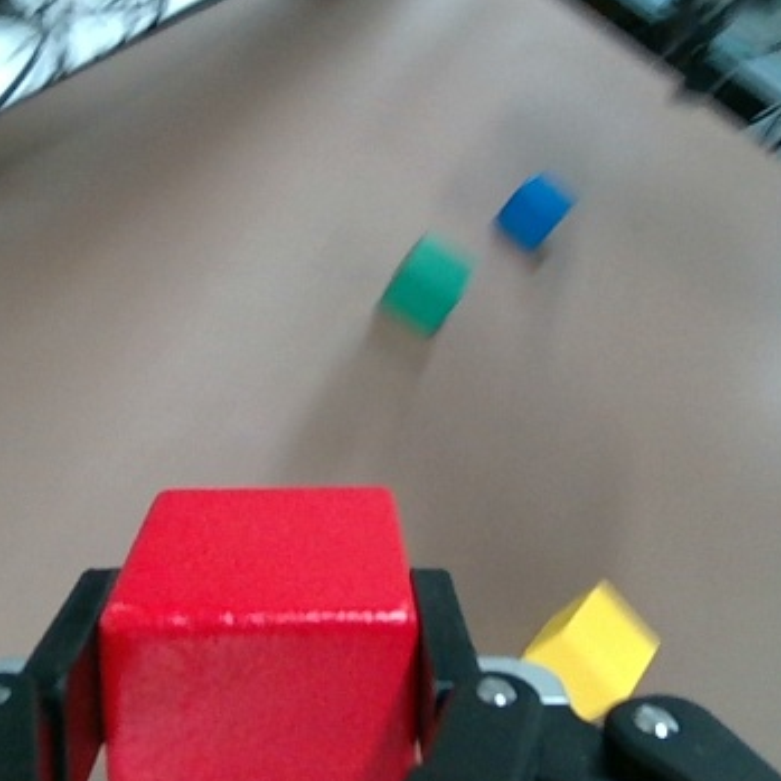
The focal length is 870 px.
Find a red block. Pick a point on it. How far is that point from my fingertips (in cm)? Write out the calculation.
Where the fingertips would meet: at (263, 615), depth ≈ 16.4 cm
Red block: at (256, 641), depth ≈ 12.5 cm
Ahead = object depth − fingertip depth = 12.5 − 16.4 = -3.9 cm
Right of the fingertips ≈ 0.1 cm
Down from the fingertips ≈ -1.1 cm
Distance = √(ahead² + right² + down²) = √((-3.9)² + 0.1² + (-1.1)²) = 4.1 cm
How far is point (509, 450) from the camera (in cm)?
65.6
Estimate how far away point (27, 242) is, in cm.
57.8
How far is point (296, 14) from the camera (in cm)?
100.5
